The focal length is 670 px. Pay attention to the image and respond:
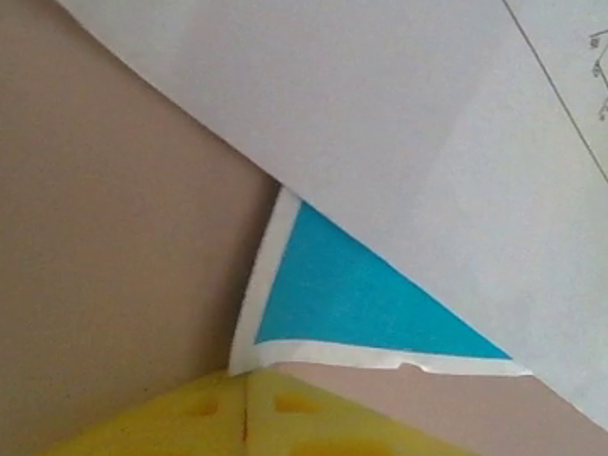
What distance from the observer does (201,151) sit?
7.8 cm

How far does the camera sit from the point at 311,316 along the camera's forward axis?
10.1 cm

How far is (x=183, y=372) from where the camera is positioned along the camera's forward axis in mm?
90

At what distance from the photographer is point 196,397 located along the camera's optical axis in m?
0.084

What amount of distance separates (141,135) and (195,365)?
3.5cm

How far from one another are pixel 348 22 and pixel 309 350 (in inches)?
1.95

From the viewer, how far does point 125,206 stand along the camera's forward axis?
74 mm

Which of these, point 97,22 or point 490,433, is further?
point 490,433

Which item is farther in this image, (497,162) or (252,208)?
(497,162)

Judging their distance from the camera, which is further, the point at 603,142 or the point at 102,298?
the point at 603,142

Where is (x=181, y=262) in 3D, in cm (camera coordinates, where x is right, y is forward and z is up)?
(-1.5, 8.3, -0.4)

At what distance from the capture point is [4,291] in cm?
6.9

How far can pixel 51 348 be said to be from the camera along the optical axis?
76 millimetres

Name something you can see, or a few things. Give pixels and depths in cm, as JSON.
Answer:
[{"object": "printed sheet", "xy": [370, 7], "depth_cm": 8.6}, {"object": "cyan sheet", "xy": [370, 304], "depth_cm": 11.0}]

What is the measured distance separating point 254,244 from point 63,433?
33mm

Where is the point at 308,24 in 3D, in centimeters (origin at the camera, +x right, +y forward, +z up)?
(0.1, 8.0, 2.5)

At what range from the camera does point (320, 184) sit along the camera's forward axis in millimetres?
92

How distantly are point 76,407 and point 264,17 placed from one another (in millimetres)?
52
